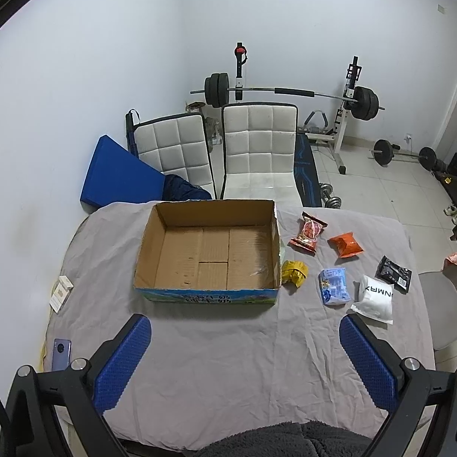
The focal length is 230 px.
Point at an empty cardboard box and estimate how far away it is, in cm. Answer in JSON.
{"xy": [154, 252], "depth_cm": 58.7}
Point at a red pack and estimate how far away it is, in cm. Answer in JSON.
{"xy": [309, 234], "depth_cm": 63.0}
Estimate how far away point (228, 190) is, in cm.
119.9
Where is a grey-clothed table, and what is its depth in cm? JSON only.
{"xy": [236, 360], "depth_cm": 47.2}
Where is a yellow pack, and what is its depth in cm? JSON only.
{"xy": [294, 273], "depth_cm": 55.0}
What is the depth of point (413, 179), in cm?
196.1
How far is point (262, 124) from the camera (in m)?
1.054
